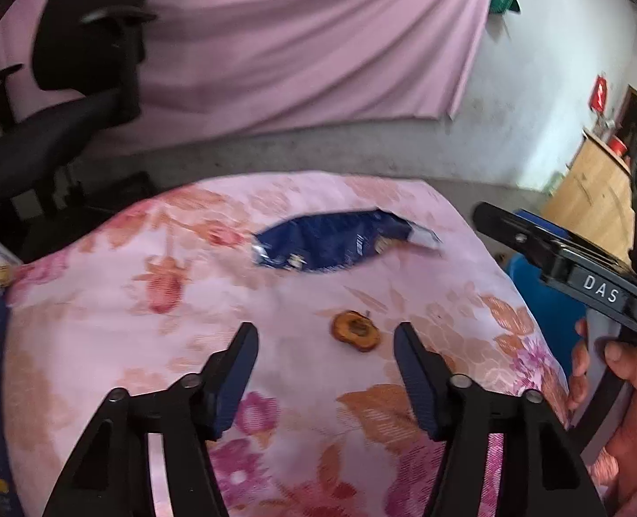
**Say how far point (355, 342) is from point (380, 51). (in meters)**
About 0.981 meters

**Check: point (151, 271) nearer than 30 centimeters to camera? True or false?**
True

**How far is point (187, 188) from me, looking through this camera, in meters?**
About 0.203 meters

